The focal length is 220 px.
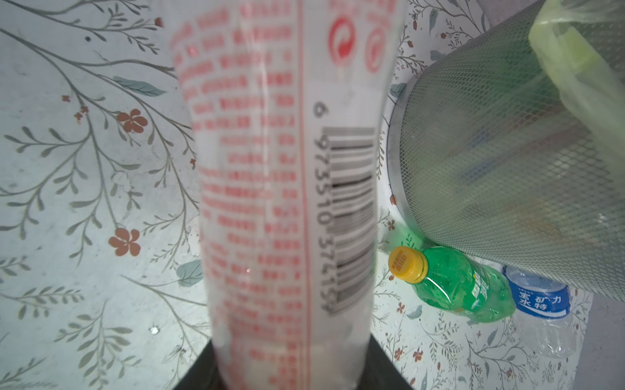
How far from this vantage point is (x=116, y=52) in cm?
14.3

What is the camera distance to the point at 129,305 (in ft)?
0.49

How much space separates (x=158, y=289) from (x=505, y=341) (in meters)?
0.47

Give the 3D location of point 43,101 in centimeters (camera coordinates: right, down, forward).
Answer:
(-15.2, -5.2, 13.0)

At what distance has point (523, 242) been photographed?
15.4 cm

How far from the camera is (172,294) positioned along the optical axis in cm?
15.8

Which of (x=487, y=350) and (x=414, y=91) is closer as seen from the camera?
(x=414, y=91)

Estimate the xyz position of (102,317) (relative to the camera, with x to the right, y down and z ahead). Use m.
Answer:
(-0.127, 0.077, 0.143)

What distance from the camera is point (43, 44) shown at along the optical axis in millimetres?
130

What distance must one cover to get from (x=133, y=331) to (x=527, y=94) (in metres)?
0.29

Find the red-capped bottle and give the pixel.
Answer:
(270, 202)

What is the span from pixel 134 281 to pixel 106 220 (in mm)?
43

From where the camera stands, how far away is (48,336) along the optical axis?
13.2 centimetres

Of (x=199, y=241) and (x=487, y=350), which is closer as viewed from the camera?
(x=199, y=241)

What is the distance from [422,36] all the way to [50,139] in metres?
0.35

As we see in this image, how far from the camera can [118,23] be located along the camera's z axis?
14.3 cm

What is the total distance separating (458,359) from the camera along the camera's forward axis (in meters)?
0.29

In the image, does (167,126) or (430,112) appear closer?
(167,126)
